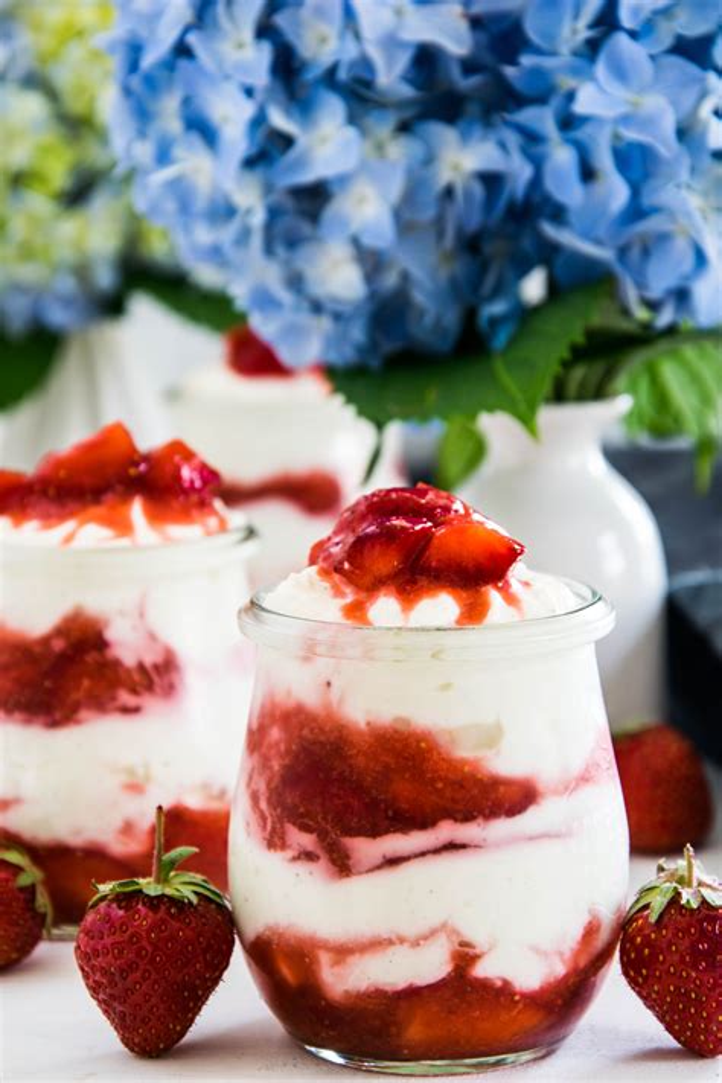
Query: Find the distance between the whole strawberry at (154, 949) and the glass dessert jar at (281, 447). Answer in a sentence.
Result: Going straight from the whole strawberry at (154, 949) to the glass dessert jar at (281, 447) covers 0.305 m.
Query: Camera distance of the point at (34, 64)? Answer in a sentence.
Result: Looking through the camera, the point at (34, 64) is about 0.934 m away.
Query: What's the camera depth reading for the glass dessert jar at (281, 447)? Answer in a sentence.
Result: Measured from the camera, the glass dessert jar at (281, 447) is 0.811 m away.
Query: 0.3 m: is the layered dessert at (427, 792) farther than that from the camera? True or false?
Result: True
Query: 1 m — is the white ceramic vase at (584, 536) closer than that to the camera? True or false?
Result: True
Query: what's the real distance the layered dessert at (427, 792) to the white ceramic vase at (584, 536)
Answer in a sentence.
Result: A straight line from the layered dessert at (427, 792) to the white ceramic vase at (584, 536) would be 0.203 m long.
